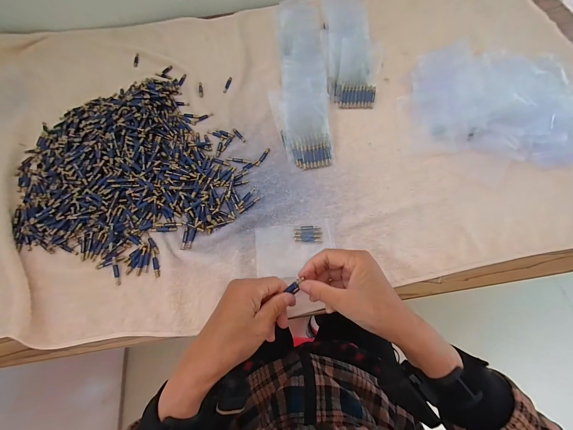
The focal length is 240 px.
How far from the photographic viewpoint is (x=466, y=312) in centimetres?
142.6

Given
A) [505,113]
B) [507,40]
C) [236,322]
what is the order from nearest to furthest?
[236,322]
[505,113]
[507,40]

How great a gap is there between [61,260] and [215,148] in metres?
0.288

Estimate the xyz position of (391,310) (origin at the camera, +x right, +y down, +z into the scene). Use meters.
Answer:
(0.104, 0.094, 0.241)

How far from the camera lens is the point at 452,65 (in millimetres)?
432

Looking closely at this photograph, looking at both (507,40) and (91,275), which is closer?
(91,275)

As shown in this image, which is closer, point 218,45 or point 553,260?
point 553,260

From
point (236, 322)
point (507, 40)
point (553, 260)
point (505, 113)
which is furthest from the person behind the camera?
point (507, 40)

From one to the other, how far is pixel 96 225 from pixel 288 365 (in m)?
0.364

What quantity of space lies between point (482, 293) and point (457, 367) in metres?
1.469

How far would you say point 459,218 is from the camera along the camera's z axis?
1.161 feet

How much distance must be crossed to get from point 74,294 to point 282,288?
30.2 centimetres

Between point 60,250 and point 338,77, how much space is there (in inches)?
21.19

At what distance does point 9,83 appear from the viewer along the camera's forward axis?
0.509 m

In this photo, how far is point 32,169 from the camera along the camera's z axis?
0.428 metres

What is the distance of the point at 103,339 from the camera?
316 millimetres

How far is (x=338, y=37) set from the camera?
0.429m

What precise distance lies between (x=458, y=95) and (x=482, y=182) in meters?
0.162

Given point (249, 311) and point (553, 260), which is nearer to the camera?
point (249, 311)

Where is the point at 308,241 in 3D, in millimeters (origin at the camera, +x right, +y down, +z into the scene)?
(32, 38, 349)

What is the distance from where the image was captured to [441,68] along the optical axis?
0.433 metres

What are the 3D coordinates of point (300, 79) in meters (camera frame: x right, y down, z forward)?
(0.024, -0.236, 0.423)

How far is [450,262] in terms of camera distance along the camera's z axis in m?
0.334
